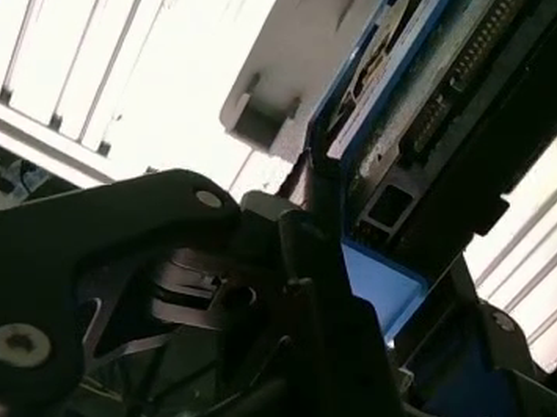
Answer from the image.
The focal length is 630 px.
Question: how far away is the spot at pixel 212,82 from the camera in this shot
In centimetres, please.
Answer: ~46.9 cm.

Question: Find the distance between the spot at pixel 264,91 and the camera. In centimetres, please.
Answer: ~45.7 cm.

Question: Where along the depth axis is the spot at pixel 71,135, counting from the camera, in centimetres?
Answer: ~50.4 cm.

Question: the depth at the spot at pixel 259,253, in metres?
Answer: ~0.111 m.

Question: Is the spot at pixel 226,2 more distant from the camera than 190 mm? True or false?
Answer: True.

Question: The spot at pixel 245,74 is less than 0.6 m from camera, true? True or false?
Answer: True.

